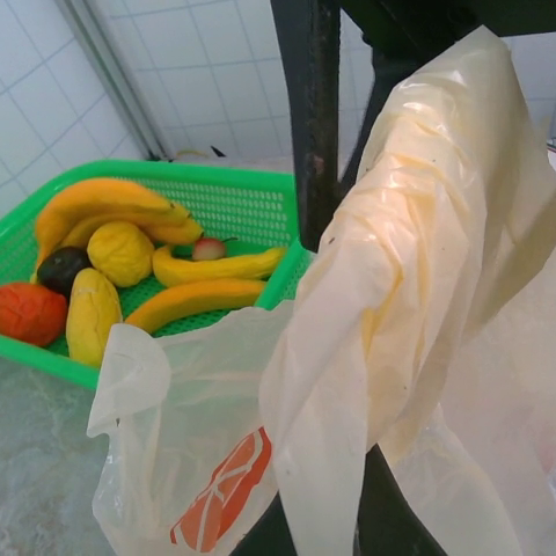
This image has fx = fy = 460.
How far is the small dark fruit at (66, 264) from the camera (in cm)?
49.7
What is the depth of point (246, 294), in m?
0.457
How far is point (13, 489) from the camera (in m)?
0.393
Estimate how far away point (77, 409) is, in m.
0.438
